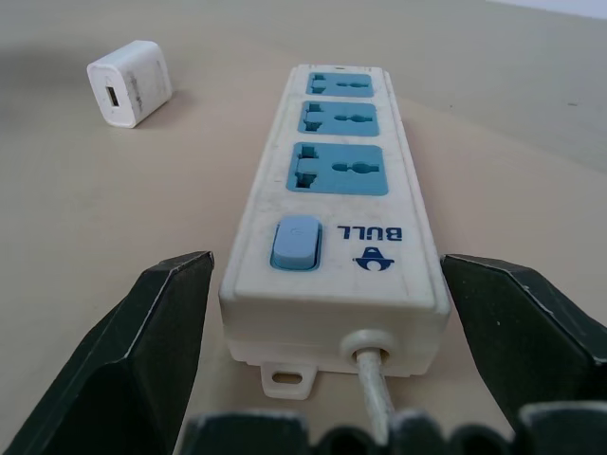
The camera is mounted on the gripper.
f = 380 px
Quick one: depth of the strip at column 338, row 217? 4.2 inches
What's the distance to point column 319, row 160 from the camera position? 5.1 inches
In terms of depth, which comes first from the camera: point column 168, row 309 or point column 319, row 71? point column 168, row 309
Say which is more distant from the camera: point column 385, row 272 or point column 422, row 208. point column 422, row 208
